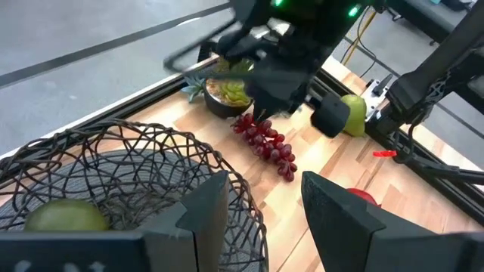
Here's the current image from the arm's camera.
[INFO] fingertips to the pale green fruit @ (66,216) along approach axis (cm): 12.6
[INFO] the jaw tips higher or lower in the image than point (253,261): higher
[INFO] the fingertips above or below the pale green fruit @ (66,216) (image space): above
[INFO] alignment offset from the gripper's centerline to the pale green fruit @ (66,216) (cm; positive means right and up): (-20.8, -11.8)
